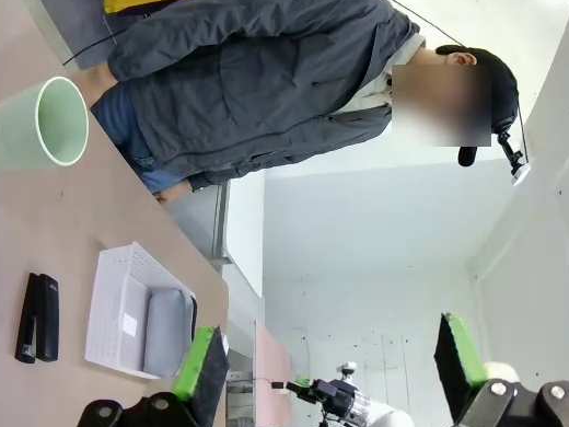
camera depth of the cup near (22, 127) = 11.9 inches
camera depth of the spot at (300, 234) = 123.0 inches
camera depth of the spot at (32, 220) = 18.8 inches
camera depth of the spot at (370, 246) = 126.3 inches
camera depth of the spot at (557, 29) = 121.0 inches
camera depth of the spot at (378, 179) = 101.4 inches
